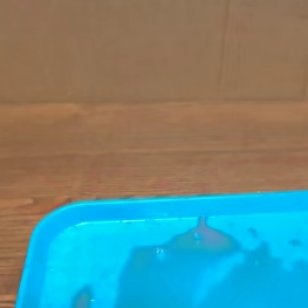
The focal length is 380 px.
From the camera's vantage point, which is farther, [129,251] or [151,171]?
[151,171]

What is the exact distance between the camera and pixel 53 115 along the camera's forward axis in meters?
0.56

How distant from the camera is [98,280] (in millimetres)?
300

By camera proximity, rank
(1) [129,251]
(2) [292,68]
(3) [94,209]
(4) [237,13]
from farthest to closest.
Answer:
(2) [292,68]
(4) [237,13]
(3) [94,209]
(1) [129,251]

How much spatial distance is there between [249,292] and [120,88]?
0.40 metres

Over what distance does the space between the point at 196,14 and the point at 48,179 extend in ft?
1.07

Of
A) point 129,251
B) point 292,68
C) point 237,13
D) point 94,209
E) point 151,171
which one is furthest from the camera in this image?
point 292,68

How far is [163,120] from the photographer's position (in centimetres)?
55.7

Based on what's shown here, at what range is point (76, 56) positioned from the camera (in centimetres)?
57.4

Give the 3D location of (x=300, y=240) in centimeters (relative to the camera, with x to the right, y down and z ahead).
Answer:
(13.2, 7.8, 34.7)

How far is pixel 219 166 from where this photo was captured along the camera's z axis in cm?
45.4

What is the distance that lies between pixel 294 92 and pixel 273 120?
0.352 feet

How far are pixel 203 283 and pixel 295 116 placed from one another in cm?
36.5

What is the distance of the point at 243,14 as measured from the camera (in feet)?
1.86

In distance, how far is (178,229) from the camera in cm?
35.4

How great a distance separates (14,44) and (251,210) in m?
0.41

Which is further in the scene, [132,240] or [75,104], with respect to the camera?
[75,104]

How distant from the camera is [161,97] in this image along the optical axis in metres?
0.62

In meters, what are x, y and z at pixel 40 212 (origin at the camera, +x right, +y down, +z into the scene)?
(-0.113, 0.058, 0.375)

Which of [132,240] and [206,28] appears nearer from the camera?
[132,240]

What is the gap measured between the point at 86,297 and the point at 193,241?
0.351ft

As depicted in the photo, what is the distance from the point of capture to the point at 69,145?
0.49 meters

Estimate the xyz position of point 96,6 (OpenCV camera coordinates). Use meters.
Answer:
(-0.083, -0.212, 0.541)
